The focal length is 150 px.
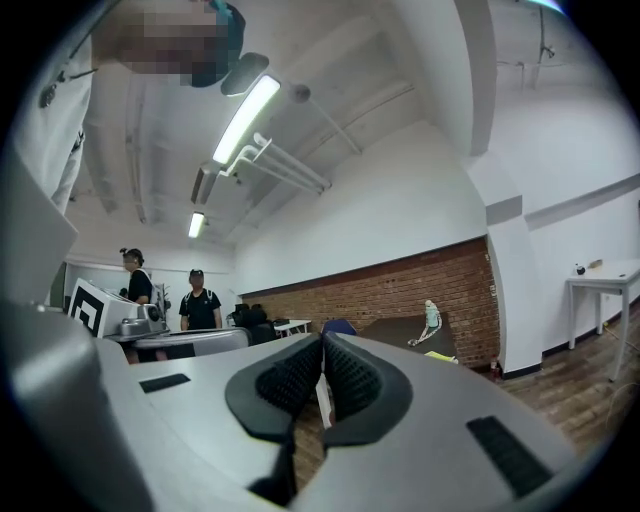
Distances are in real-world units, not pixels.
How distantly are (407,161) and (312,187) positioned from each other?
4.943 feet

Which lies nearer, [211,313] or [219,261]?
[211,313]

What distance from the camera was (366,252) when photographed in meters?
1.906

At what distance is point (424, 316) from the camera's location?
142.7 centimetres

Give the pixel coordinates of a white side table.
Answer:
(601, 275)

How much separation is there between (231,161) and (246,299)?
3.796 meters

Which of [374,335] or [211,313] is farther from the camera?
[211,313]

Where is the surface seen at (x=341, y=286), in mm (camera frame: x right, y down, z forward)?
(304, 455, 2251)

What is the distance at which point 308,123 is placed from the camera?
1711 mm

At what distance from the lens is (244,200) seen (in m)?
3.018

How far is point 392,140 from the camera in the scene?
5.708 ft

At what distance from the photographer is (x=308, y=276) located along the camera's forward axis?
251.3 cm

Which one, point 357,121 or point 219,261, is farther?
point 219,261

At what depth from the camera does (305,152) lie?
2102 mm

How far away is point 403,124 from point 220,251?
563.6 centimetres

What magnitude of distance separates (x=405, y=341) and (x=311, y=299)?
184.2 centimetres

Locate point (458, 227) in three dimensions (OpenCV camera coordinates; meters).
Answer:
(1.428, -0.304, 1.242)

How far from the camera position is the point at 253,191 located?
282.8 centimetres
